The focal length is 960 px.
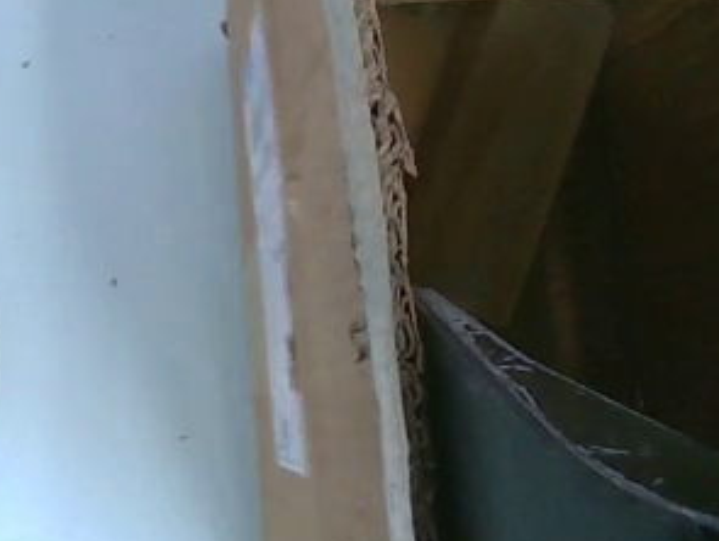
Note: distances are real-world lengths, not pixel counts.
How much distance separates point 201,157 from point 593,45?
0.524 feet

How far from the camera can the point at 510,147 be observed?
0.380 metres

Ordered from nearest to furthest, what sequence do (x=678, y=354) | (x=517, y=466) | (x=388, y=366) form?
(x=517, y=466)
(x=388, y=366)
(x=678, y=354)

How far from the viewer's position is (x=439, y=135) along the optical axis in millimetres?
381

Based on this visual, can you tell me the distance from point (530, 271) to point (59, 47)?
0.214 m

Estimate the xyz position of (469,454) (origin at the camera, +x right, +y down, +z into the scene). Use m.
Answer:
(0.012, 0.020, 0.113)

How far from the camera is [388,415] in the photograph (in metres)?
0.118

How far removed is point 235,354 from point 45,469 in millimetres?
90

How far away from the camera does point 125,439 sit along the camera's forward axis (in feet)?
1.243

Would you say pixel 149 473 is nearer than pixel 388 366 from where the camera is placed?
No

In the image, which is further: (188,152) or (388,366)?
(188,152)

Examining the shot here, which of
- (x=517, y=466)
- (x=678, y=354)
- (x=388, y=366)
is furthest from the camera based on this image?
(x=678, y=354)

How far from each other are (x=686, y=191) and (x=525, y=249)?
0.206 feet

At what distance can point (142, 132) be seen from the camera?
0.386m

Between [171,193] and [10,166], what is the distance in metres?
0.070

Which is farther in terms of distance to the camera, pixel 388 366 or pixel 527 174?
pixel 527 174

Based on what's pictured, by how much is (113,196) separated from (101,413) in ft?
0.289

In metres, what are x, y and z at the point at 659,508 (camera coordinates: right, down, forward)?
(0.020, 0.016, 0.069)

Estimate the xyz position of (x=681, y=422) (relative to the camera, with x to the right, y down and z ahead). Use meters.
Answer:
(0.111, 0.052, 0.363)

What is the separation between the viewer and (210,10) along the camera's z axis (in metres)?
0.391

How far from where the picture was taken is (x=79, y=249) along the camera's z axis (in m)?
0.382

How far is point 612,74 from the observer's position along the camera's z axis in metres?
0.388

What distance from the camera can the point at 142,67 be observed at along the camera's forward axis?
0.388 meters
